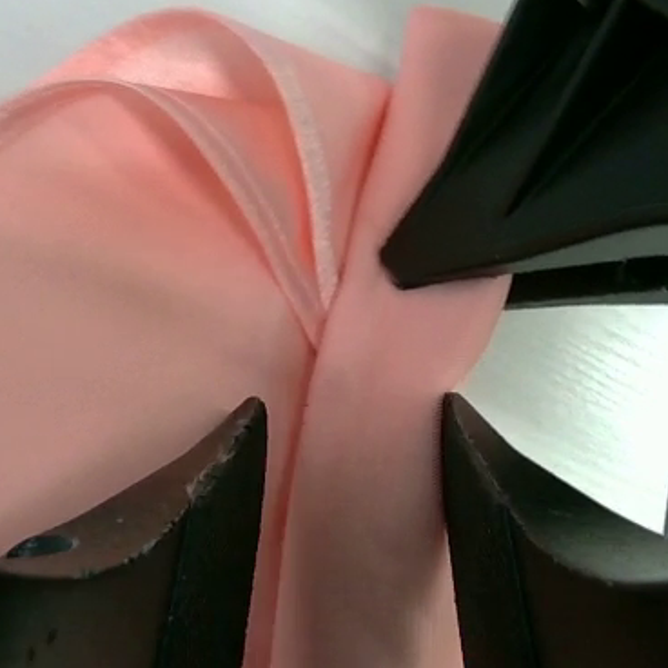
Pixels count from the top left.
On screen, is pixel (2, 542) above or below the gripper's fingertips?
below
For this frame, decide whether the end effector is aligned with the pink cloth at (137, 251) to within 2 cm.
no
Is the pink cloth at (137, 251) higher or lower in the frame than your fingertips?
higher
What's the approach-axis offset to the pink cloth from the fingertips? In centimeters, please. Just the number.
3.8
